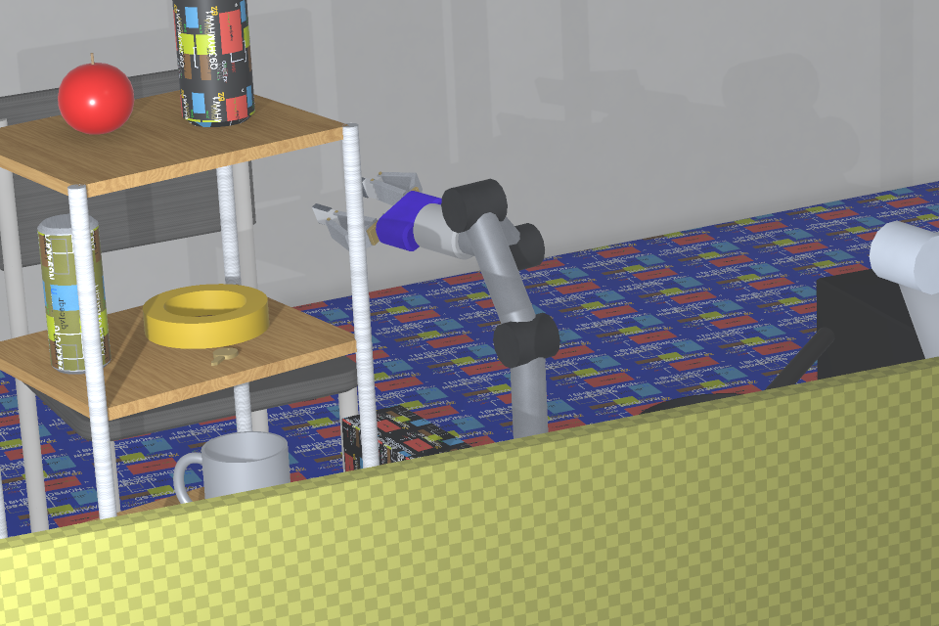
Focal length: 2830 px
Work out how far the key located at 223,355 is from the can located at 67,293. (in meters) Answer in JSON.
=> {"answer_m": 0.15}
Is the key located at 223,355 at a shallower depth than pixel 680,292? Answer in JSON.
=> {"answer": true}
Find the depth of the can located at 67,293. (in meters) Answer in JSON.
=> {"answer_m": 2.46}
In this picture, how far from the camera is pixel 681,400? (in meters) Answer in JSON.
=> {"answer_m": 3.20}
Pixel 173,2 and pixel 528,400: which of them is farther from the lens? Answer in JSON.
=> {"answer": "pixel 528,400"}
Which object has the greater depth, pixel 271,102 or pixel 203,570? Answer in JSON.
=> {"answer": "pixel 271,102"}
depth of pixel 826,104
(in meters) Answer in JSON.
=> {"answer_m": 6.41}
